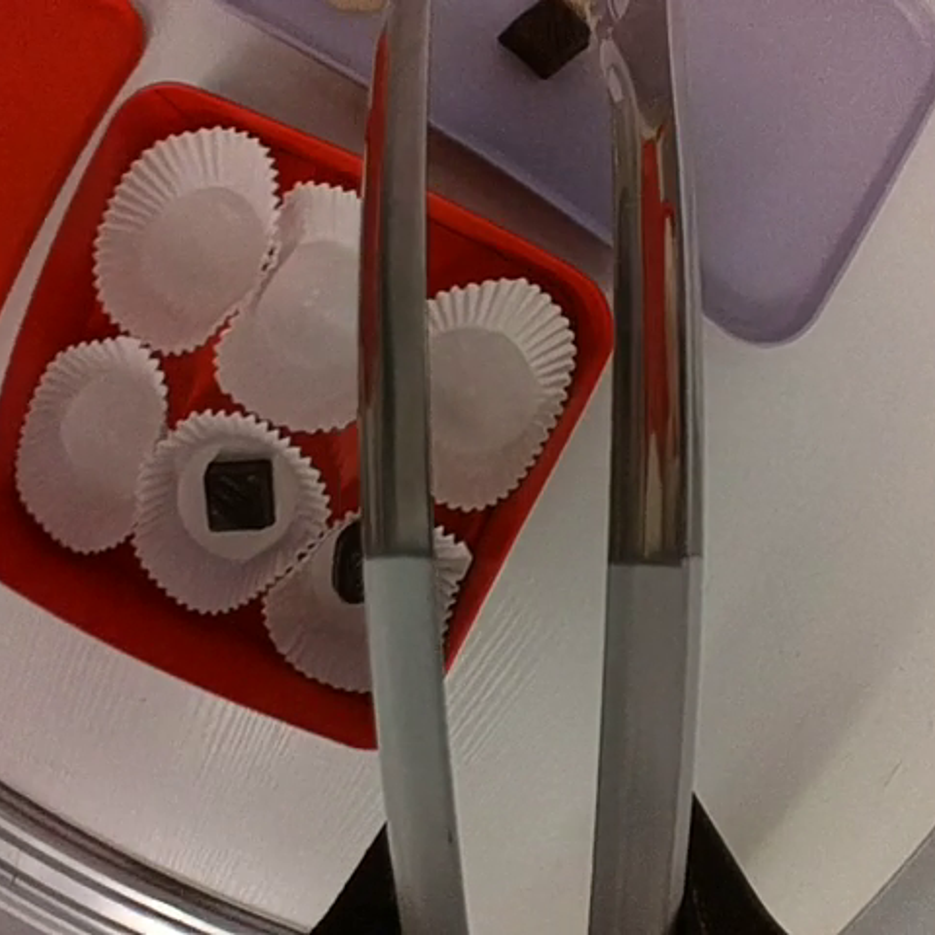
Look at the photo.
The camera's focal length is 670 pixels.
Q: Quick check: fingertips to the dark chocolate at (x=546, y=30), along the approach axis, how far, in inches? Roughly is fine. Format: JSON
A: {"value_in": 8}
Q: Compute the x-y correction (gripper frame, no approach) needed to point the gripper at the dark chocolate at (x=546, y=30). Report lengths in inches. Roughly is fine. Format: JSON Count left and down as positive.
A: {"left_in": 0, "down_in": -6}
